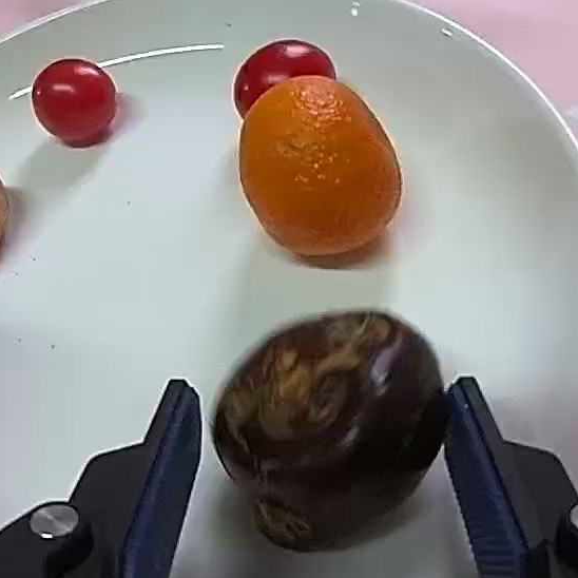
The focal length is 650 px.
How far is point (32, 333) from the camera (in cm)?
17.1
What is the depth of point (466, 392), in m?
0.109
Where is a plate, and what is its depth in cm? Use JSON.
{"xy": [146, 304], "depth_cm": 17.3}
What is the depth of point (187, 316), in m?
0.168
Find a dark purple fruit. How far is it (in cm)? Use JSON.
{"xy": [330, 441], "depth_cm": 10.0}
